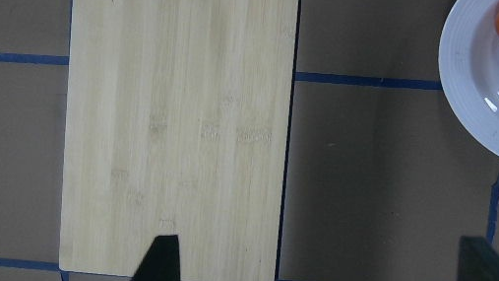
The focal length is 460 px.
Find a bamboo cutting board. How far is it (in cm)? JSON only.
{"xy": [177, 135], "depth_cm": 50.3}
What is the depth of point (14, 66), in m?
0.507
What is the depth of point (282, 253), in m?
0.520
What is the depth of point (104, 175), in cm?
50.7
